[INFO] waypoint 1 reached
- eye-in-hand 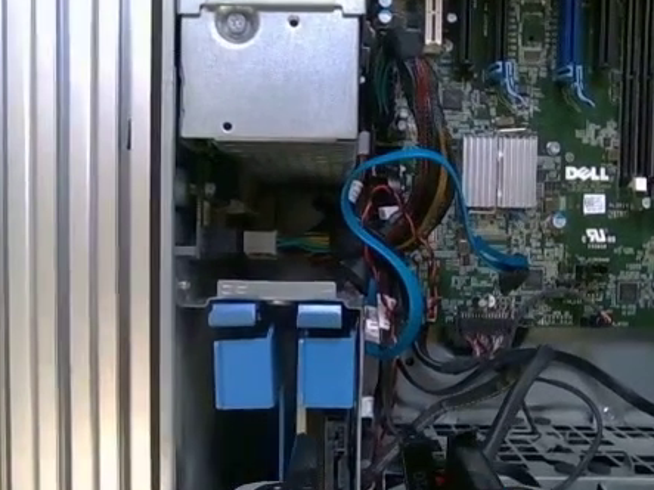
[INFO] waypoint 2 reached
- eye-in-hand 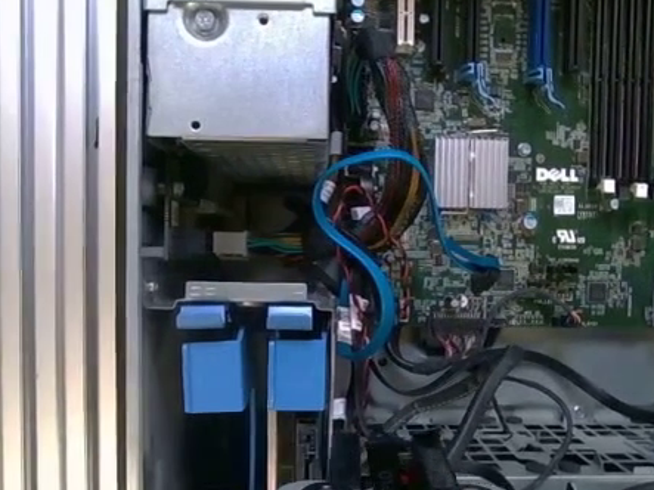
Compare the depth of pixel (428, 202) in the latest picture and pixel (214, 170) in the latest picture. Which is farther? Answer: Pixel (428, 202) in the latest picture.
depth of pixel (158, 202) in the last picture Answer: 0.228 meters.
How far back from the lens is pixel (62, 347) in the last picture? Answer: 0.355 meters.
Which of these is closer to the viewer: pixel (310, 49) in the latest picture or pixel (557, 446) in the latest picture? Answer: Pixel (310, 49) in the latest picture.
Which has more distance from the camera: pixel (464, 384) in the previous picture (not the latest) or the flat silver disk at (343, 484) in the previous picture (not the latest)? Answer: Pixel (464, 384) in the previous picture (not the latest).
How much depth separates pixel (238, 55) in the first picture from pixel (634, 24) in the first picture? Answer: 0.136 meters.
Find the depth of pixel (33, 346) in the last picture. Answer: 0.354 meters.
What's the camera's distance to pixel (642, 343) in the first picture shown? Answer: 0.359 meters.
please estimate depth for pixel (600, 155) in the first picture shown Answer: 0.349 meters.
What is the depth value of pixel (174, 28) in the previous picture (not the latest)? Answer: 0.206 meters.
